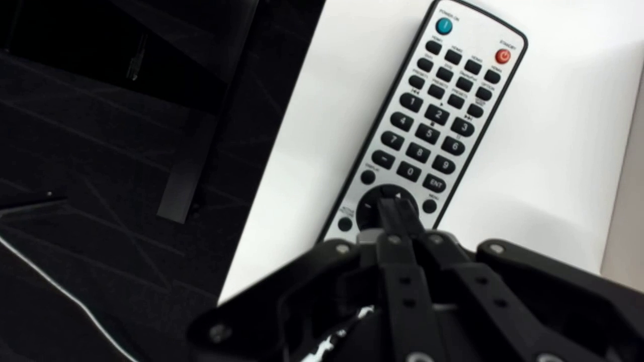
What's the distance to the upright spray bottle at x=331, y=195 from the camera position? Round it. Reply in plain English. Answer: No upright spray bottle in view, so I can't say.
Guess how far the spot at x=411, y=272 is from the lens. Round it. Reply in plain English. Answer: Along the camera's viewing axis, the spot at x=411, y=272 is 10 cm out.
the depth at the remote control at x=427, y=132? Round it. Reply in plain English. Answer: The z-distance from the camera to the remote control at x=427, y=132 is 18 cm.
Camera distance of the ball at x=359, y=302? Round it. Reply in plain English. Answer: I don't see any ball in this image.
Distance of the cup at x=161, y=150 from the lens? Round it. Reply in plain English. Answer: I don't see the cup anywhere in the frame.
